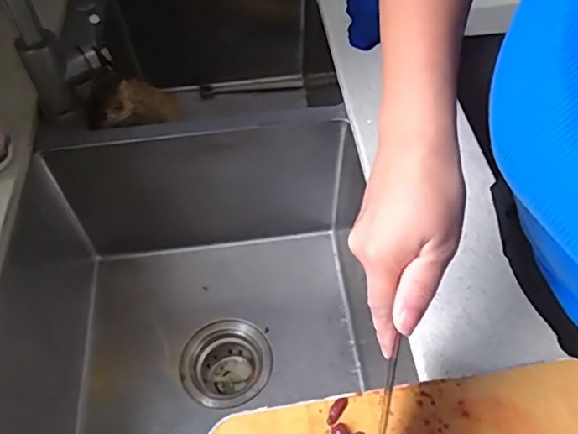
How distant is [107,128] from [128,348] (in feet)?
0.851

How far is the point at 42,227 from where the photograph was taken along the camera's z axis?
67.7cm

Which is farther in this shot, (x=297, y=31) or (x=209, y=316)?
(x=297, y=31)

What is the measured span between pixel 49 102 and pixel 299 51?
480mm

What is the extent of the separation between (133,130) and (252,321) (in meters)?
0.272

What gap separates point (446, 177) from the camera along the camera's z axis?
31.7cm

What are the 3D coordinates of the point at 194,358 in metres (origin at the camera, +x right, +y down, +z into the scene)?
(-0.115, 0.171, 0.669)

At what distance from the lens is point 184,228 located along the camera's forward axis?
738 millimetres

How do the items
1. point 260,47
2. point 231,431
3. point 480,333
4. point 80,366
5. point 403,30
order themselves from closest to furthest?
point 403,30 → point 231,431 → point 480,333 → point 80,366 → point 260,47

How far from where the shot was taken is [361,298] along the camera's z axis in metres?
0.700

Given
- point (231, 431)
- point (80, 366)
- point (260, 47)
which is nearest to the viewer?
point (231, 431)

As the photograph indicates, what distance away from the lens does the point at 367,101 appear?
2.034ft

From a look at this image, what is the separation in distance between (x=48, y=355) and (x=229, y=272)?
237mm

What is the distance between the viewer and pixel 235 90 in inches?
38.21

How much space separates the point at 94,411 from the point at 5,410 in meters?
0.089

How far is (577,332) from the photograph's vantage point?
394 millimetres

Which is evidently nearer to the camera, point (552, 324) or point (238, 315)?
point (552, 324)

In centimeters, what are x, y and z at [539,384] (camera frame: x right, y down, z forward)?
(18.3, 12.2, 40.3)

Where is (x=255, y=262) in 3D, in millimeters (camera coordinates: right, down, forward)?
(-45, 61, 742)

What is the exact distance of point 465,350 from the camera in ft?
1.418

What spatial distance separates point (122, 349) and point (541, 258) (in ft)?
1.563

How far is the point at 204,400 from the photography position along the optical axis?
0.639 m

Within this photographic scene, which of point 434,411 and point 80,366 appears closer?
point 434,411
